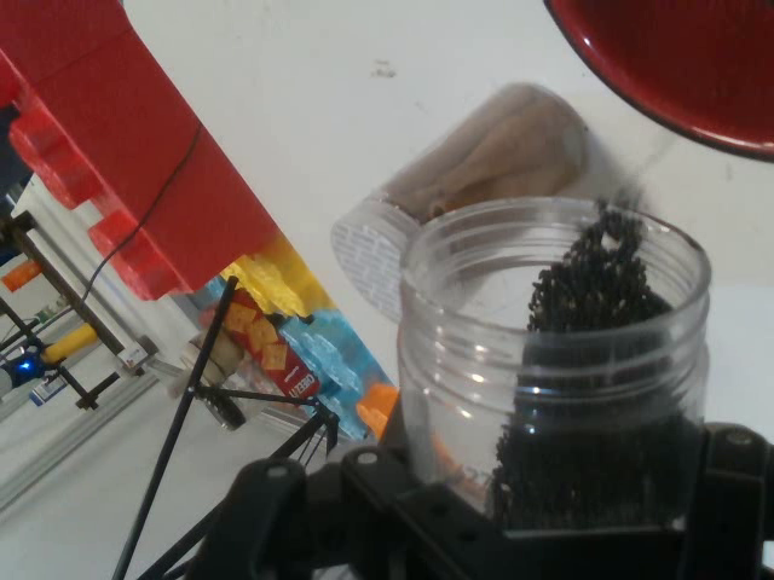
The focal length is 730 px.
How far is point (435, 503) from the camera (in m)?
0.112
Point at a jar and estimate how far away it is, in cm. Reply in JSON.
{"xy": [520, 145], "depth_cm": 33.3}
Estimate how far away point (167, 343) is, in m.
1.680
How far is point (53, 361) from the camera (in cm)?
176.8
